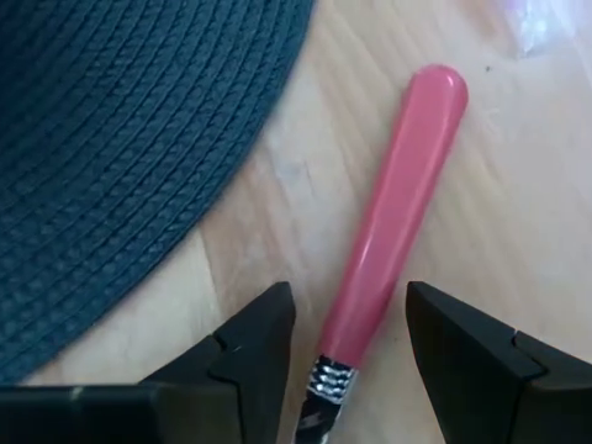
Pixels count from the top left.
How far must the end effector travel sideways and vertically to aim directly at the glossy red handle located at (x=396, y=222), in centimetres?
right by 1.2, then up by 2.2
